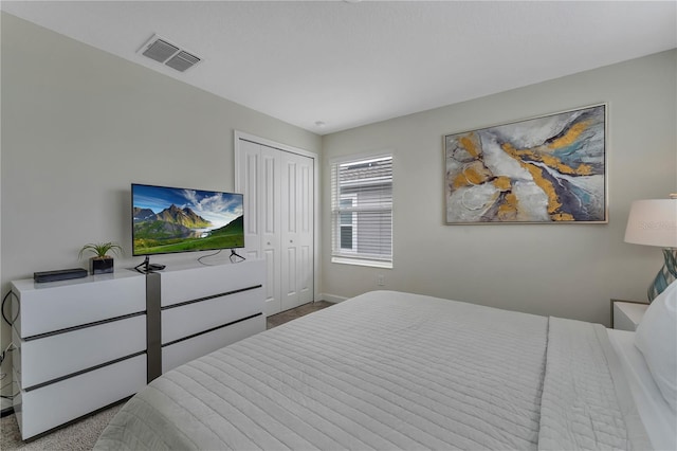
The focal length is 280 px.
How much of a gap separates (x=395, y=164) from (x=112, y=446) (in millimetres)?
3389

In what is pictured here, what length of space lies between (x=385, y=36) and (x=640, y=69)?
213cm

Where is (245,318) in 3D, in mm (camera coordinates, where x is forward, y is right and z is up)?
(2660, -881, -881)

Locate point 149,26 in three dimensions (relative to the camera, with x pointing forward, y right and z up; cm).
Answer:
(193, -130, 137)

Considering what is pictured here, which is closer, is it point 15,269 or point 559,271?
point 15,269

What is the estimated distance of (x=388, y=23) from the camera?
6.22ft

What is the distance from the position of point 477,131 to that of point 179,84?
9.91ft

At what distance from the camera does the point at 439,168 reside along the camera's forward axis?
325 centimetres

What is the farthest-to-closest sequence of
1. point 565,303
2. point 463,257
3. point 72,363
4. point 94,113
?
point 463,257, point 565,303, point 94,113, point 72,363

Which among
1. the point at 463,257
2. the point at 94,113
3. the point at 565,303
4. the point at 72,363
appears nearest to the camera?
the point at 72,363

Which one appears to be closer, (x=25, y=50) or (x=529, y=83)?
(x=25, y=50)

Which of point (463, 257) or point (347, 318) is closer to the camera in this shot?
point (347, 318)

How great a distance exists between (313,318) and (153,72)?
2529 millimetres

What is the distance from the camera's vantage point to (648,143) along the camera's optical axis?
88.2 inches

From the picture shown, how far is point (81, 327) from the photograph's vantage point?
1709mm

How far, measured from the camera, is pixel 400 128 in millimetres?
3535

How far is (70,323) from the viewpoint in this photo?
5.47 feet

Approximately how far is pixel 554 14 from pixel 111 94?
3.26 metres

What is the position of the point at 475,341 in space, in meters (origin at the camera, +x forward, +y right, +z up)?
(1.39, 0.68, -0.58)

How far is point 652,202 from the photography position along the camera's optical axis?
1839mm

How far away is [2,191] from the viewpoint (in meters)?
1.76

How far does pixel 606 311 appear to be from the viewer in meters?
2.41

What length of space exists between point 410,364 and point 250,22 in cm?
226
